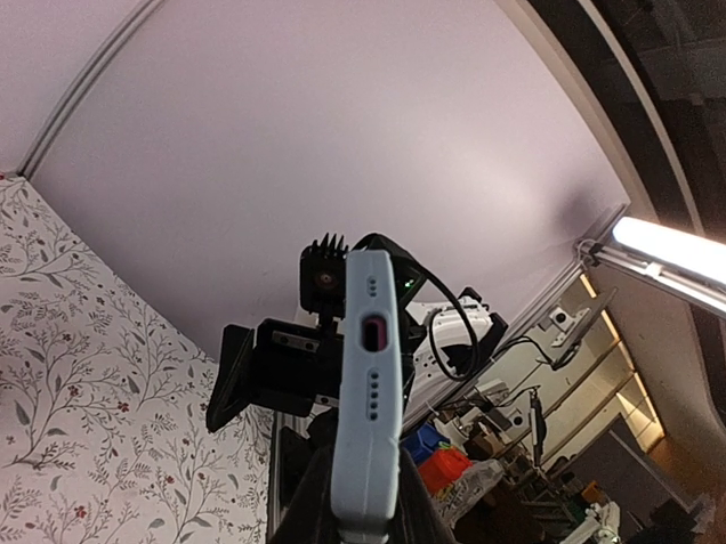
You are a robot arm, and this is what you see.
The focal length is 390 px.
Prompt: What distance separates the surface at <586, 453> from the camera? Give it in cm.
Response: Looks like 301.0 cm.

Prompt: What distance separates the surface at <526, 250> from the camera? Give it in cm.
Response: Looks like 81.2 cm.

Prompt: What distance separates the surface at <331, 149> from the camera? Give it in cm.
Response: Looks like 69.0 cm.

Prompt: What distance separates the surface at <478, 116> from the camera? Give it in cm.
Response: Looks like 71.5 cm.

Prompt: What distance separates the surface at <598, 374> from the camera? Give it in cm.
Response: Looks like 471.5 cm.

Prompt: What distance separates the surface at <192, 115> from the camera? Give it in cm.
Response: Looks like 62.9 cm.

